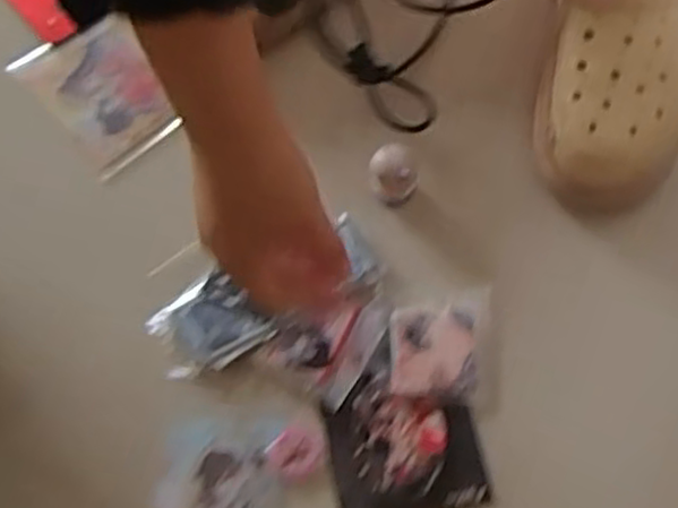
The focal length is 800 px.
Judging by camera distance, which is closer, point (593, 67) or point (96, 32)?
point (593, 67)

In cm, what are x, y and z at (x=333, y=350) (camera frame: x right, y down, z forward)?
(-0.3, 6.5, 54.0)

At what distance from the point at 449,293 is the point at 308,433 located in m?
0.135

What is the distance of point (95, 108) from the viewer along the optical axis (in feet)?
2.081

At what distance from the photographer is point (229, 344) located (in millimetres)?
549

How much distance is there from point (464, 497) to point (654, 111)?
29.0cm

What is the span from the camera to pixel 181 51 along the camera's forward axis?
343 millimetres

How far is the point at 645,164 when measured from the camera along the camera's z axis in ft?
1.754

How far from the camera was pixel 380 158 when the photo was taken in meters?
0.555

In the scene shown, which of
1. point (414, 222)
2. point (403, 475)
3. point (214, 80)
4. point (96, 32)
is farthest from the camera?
point (96, 32)

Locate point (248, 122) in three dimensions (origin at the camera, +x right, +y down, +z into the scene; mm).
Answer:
(-40, -60, 376)

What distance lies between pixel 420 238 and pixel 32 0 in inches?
14.60

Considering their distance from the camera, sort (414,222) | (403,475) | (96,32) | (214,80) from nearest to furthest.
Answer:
(214,80), (403,475), (414,222), (96,32)

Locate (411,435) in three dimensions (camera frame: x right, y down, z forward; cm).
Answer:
(4.8, 11.9, 51.6)

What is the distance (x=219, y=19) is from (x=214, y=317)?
263 millimetres

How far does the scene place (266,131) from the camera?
1.256ft

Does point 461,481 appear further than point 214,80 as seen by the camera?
Yes

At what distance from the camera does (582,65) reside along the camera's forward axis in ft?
1.772

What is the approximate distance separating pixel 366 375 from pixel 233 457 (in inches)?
3.99

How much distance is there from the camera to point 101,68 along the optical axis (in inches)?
25.66

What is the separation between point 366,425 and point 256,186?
20.1cm

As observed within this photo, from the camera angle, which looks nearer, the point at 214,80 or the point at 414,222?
the point at 214,80

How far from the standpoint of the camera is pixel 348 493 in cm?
51.6
